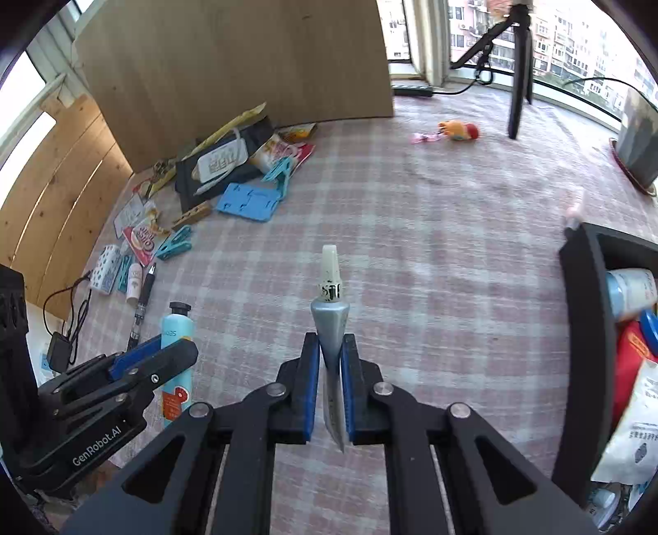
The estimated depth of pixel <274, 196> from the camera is 24 centimetres.
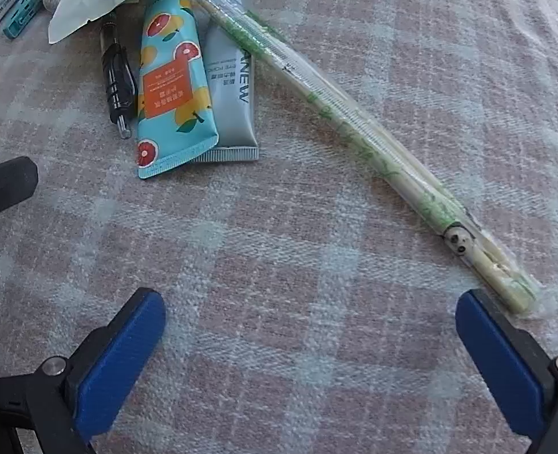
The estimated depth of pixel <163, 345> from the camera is 12 centimetres.
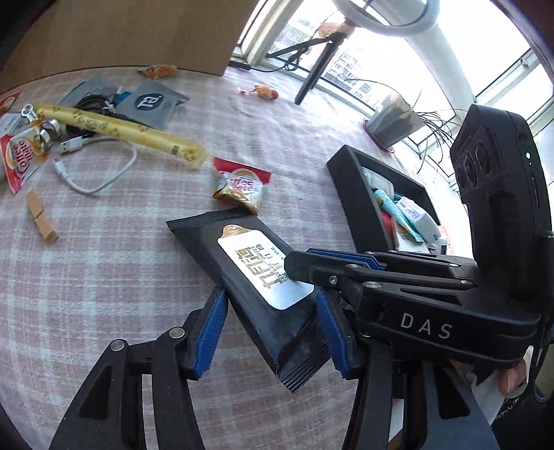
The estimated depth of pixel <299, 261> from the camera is 13 centimetres.
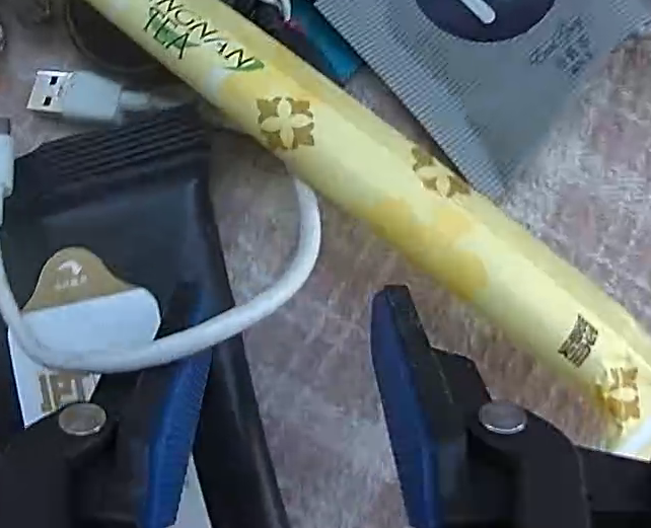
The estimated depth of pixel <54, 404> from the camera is 13 centimetres.
